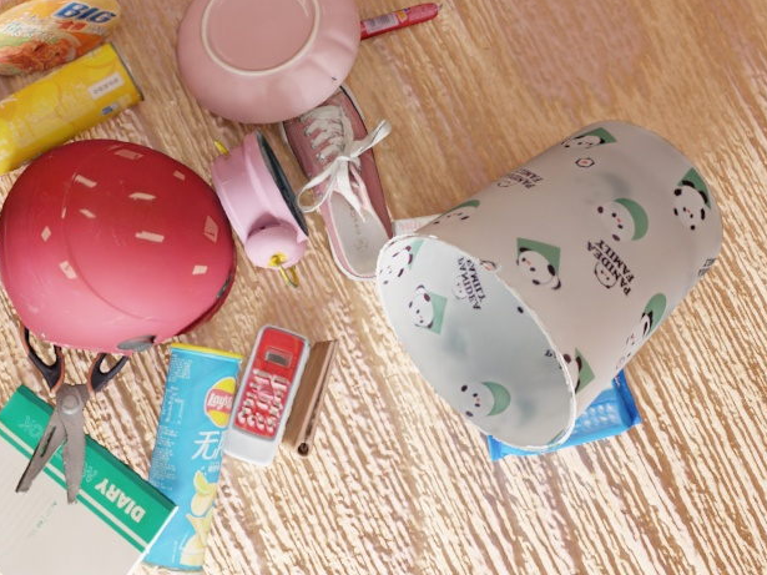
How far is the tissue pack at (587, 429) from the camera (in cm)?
113.9
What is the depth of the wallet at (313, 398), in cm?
110.2
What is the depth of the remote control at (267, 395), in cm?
113.8
